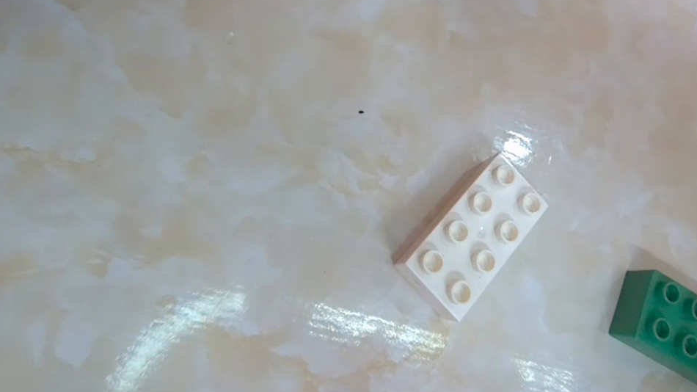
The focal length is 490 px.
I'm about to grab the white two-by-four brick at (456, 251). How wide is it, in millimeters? 35 mm
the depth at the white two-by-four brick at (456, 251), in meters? Looks like 0.203 m.
